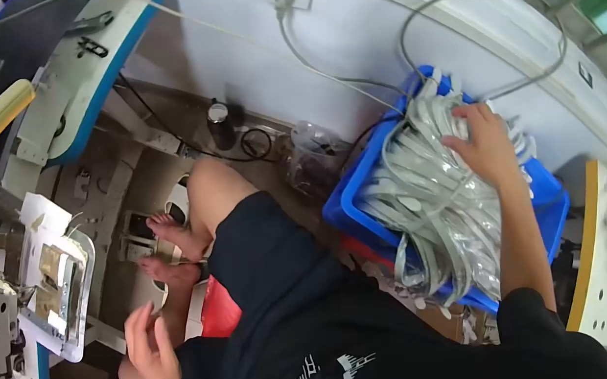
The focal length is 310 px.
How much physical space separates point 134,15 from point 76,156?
272 millimetres

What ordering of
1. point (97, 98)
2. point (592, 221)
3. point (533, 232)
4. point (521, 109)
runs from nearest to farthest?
point (533, 232), point (97, 98), point (592, 221), point (521, 109)

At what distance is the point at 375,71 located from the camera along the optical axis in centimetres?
60.2

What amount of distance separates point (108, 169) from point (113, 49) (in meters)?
0.755

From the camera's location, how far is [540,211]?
58.4cm

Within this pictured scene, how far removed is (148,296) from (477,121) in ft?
3.799

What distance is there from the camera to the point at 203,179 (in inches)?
23.00

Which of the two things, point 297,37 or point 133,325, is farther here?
point 297,37

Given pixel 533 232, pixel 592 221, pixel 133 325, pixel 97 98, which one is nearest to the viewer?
pixel 533 232

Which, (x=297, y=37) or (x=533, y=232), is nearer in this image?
(x=533, y=232)

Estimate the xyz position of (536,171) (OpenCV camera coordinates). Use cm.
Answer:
(56.3, -4.7, 57.8)

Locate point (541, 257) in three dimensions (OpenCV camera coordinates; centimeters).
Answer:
(33.4, 9.6, 32.5)

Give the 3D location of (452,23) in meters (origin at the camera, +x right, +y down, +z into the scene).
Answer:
(0.244, -0.284, 0.412)

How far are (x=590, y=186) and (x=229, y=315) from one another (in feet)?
2.980

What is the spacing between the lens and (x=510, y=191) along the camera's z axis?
0.342m

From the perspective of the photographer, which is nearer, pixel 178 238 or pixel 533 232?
pixel 533 232

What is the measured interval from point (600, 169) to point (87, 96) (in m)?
1.125

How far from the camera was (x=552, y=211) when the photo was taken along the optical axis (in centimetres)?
57.0

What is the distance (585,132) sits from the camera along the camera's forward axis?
671 millimetres

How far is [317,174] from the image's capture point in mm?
1087

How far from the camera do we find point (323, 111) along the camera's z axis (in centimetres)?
96.9

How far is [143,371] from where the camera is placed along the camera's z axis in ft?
1.101

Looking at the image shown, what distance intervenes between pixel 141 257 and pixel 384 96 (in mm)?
994
